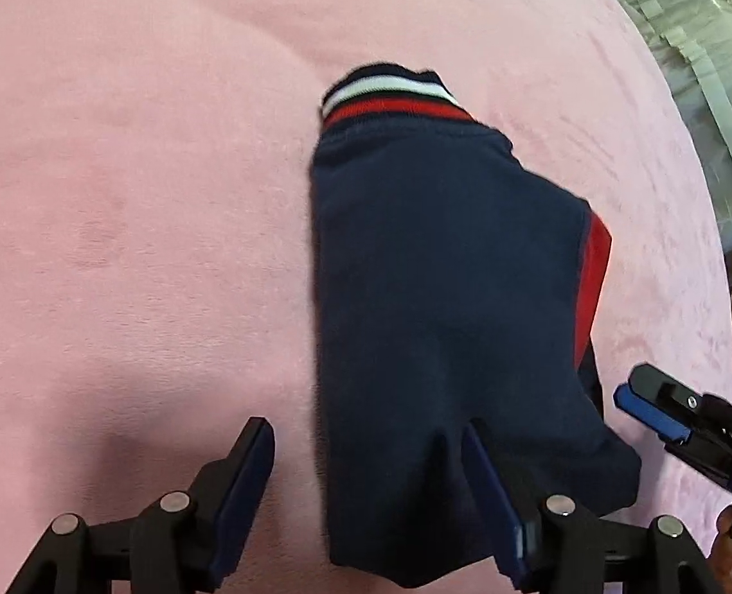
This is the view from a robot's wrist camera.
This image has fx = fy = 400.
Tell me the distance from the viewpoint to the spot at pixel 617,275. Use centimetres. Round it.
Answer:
About 26 centimetres from the camera.
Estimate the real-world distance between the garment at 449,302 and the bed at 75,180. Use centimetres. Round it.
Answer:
Straight line: 18 centimetres.
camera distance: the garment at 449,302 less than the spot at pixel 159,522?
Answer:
Nope
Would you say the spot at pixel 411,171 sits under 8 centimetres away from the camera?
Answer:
Nope
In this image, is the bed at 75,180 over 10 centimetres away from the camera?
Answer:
Yep
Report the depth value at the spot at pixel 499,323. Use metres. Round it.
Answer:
It's about 0.16 metres away.
